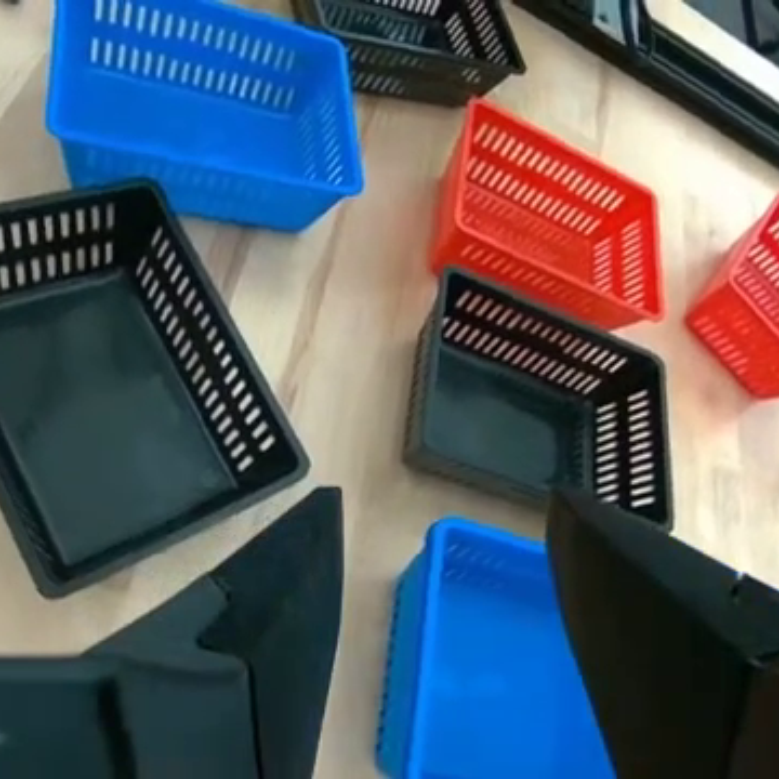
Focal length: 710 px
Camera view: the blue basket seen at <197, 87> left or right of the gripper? Left, judging by the image.
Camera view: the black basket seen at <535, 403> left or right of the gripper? Right, judging by the image.
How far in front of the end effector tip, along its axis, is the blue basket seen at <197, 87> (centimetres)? 35.0 cm or so.
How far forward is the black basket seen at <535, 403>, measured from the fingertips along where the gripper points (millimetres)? 310 mm ahead.
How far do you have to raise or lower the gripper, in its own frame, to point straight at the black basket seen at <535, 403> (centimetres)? Move the gripper 10.2 cm down.
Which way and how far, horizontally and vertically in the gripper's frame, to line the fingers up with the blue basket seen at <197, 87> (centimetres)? It's 11.9 cm left and 8.0 cm up.
